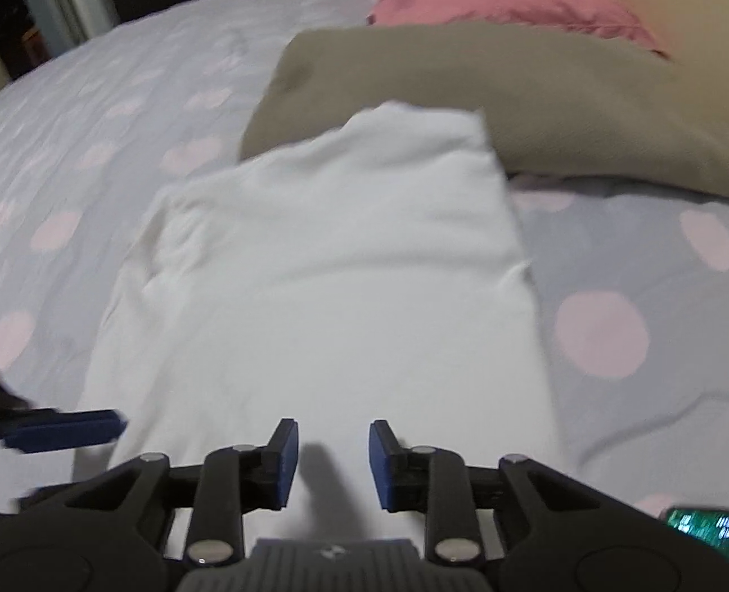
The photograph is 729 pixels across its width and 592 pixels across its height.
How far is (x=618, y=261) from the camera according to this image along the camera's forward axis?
0.914ft

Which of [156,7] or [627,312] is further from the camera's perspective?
[156,7]

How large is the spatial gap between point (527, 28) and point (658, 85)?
0.155 meters

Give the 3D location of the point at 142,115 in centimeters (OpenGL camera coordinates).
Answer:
(-32.8, 28.0, -52.7)

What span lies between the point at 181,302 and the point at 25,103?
3.629 ft

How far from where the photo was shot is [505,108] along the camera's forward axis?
0.304m

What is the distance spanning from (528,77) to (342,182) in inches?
8.04

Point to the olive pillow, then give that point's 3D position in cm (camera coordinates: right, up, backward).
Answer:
(512, 98), at (12.3, 16.6, -30.7)

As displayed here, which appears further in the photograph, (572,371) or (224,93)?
(224,93)

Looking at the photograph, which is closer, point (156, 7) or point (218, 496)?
point (218, 496)

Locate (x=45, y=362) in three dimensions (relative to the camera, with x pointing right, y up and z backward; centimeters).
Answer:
(-26.4, -5.0, -27.2)

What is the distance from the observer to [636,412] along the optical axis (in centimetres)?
21.2

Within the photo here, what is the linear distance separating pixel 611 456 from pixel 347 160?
254 millimetres

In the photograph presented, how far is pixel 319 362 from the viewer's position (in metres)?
0.205

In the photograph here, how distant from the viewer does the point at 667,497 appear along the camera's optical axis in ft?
0.589

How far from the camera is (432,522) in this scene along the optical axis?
0.216ft

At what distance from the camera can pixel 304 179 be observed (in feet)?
0.927

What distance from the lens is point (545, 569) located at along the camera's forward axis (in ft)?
0.170
